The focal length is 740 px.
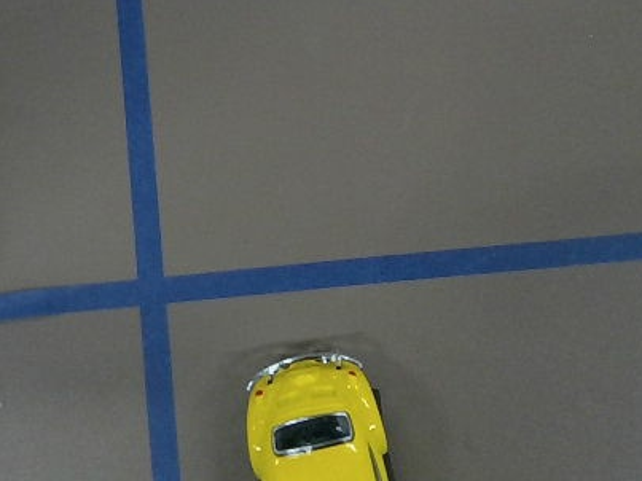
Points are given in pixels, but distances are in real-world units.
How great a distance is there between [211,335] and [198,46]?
0.362 feet

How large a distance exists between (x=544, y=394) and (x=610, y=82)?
0.119 metres

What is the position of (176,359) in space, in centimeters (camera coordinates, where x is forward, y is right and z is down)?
(27.3, -5.4, 4.4)

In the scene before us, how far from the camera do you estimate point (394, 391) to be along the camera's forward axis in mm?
270

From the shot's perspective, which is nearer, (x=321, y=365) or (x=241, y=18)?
(x=321, y=365)

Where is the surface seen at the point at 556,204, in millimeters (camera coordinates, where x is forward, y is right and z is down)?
(274, 87, -13)

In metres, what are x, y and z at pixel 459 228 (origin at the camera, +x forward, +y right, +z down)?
(0.274, 0.051, -0.004)

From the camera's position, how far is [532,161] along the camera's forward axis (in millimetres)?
275

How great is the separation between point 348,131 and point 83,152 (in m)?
0.101

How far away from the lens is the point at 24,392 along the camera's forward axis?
272 mm

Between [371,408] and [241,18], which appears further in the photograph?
[241,18]

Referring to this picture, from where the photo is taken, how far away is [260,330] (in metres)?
0.273

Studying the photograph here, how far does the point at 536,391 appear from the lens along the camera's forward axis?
26.9 centimetres

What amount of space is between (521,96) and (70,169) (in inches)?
6.81

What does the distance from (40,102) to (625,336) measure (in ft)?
0.772

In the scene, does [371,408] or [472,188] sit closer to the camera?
[371,408]

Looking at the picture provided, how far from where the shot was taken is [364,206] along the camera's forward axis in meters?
0.275

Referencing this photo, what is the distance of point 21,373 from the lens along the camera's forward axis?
27.3cm

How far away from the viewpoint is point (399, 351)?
0.271 m

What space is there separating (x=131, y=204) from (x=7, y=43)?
80 mm

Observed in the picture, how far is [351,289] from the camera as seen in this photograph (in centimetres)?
27.3
